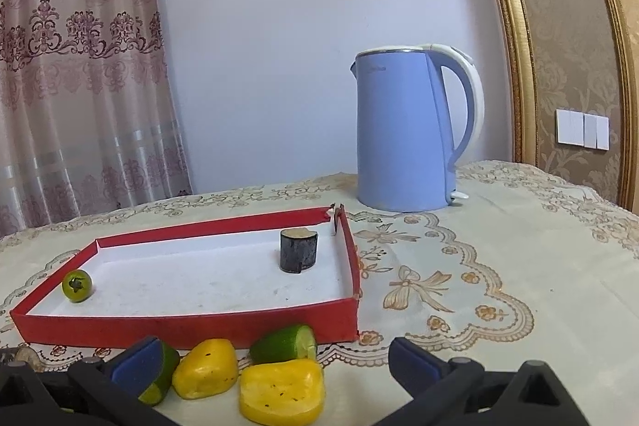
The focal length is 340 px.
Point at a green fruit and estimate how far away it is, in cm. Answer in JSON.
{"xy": [292, 342], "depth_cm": 19.4}
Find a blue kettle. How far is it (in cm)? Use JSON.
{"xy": [407, 152], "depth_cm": 41.8}
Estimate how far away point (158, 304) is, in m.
0.303
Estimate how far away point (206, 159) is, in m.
1.357
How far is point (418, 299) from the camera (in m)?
0.255
